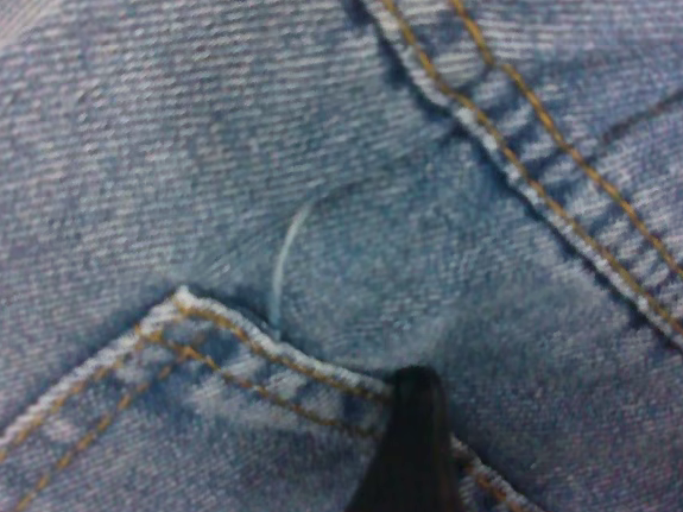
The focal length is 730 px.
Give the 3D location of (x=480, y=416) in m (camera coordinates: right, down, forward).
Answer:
(0.023, 0.027, 0.121)

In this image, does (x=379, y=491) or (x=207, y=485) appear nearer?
(x=379, y=491)

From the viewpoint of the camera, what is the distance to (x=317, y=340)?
116 millimetres

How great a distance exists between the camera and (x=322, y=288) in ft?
0.375

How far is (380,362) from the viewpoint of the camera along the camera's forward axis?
11.8 cm

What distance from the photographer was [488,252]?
0.368 feet

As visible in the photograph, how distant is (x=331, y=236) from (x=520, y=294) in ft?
0.102

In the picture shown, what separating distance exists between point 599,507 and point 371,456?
0.143 ft

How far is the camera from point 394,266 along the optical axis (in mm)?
113

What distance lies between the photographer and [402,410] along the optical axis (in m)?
0.108

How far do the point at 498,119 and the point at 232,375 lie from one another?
57 millimetres

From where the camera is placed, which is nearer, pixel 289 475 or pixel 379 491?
pixel 379 491

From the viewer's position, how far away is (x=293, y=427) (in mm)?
118

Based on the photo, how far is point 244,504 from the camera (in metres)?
0.121

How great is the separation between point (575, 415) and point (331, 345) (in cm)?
4.3

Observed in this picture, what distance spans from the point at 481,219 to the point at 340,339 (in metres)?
0.029

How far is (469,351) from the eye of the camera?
4.63 inches

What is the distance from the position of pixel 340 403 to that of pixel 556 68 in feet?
0.202

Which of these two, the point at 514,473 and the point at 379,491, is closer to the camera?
the point at 379,491

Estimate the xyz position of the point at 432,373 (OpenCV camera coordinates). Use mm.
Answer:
(15, 20, 121)

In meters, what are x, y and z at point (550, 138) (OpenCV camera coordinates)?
(0.031, -0.018, 0.109)
